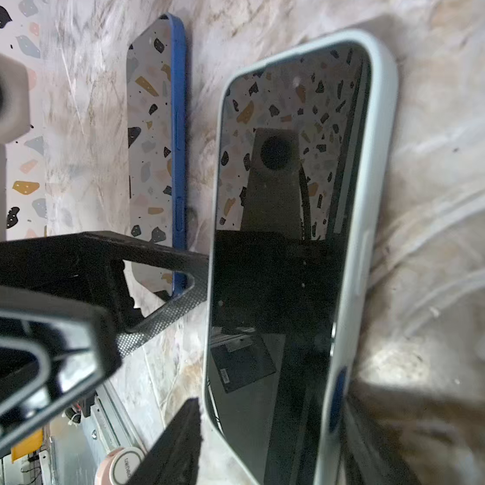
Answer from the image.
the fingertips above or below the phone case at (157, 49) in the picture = below
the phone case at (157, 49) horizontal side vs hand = left
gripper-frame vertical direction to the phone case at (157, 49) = up
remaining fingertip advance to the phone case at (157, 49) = 12 centimetres
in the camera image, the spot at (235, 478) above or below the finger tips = below
